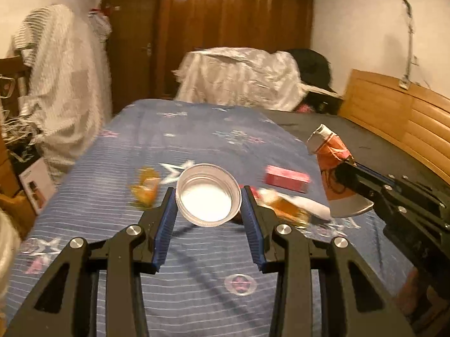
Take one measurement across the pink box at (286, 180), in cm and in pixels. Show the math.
Actual span ~ 5.6 cm
Edges: (284, 189), (289, 169)
Span in the image = sqrt((289 - 284)**2 + (189 - 169)**2) = 21 px
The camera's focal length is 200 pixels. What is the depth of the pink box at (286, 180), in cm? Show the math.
Depth = focal length * actual span / span in the image = 200 * 5.6 / 21 = 53.3 cm
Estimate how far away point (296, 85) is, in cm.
156.1
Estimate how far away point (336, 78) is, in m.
1.667
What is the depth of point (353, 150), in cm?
84.0
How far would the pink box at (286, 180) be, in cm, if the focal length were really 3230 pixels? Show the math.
Depth = focal length * actual span / span in the image = 3230 * 5.6 / 21 = 861.3 cm
